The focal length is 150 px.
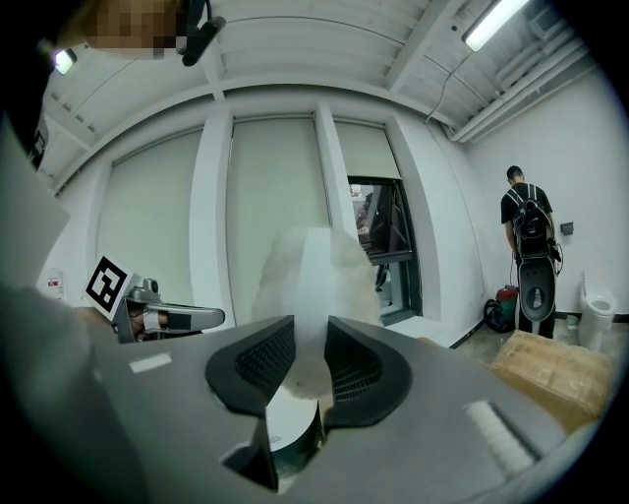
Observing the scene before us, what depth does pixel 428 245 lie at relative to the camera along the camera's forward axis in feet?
3.823

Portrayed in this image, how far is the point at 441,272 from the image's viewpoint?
1065mm

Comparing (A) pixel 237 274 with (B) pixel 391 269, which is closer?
(A) pixel 237 274

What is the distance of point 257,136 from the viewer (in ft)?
3.728

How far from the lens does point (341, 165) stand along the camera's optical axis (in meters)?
0.999

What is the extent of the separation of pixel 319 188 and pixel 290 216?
1.108 ft

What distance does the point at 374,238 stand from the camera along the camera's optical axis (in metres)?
1.490

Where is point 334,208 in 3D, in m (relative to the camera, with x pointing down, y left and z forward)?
(-0.288, -0.145, 1.056)

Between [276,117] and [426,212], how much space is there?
168.0 cm

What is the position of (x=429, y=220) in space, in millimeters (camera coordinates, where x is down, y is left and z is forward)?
(-246, -1021, 1115)

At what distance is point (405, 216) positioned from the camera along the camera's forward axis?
1359 millimetres

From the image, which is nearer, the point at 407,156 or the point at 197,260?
the point at 197,260

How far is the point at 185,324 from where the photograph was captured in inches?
5.45

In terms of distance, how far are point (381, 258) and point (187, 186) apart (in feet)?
5.963

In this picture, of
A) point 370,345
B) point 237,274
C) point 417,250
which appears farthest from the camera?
point 417,250

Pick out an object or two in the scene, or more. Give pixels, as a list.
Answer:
- person (515, 175)

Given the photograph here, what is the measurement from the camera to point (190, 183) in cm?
97.8

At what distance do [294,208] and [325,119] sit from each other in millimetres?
838
